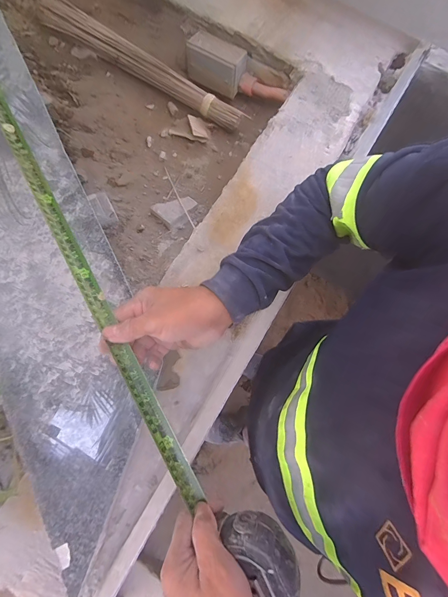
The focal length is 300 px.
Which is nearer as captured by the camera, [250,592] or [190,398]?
[250,592]

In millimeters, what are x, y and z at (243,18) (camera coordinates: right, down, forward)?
(40, -565, 604)

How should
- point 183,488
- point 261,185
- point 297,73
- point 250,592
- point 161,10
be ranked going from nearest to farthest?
point 250,592 < point 183,488 < point 261,185 < point 297,73 < point 161,10

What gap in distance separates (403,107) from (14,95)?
0.74m

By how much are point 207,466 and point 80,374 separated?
3.791 feet

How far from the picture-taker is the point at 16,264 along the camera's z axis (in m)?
0.44

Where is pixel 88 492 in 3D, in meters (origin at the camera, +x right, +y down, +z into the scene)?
(-0.170, 0.242, 0.374)

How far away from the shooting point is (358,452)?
23.5 cm

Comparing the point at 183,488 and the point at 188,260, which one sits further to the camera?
the point at 188,260

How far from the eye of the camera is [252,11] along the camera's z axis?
61.4 cm

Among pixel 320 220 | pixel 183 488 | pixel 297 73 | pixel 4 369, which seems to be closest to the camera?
pixel 183 488

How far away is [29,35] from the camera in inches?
25.20

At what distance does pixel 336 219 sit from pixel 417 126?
50.7 cm

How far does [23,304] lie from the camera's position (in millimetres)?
424

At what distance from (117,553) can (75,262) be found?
364 mm

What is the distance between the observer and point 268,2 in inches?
24.46

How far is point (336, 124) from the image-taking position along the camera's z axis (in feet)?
1.80

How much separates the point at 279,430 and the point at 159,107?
2.213 feet

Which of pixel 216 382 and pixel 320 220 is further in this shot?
pixel 216 382

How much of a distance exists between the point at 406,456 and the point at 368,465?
0.227 ft

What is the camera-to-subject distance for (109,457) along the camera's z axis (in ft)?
1.26

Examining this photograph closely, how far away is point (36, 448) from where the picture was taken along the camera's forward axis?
383 mm

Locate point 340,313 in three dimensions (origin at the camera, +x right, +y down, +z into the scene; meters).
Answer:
(0.600, 0.075, 1.537)
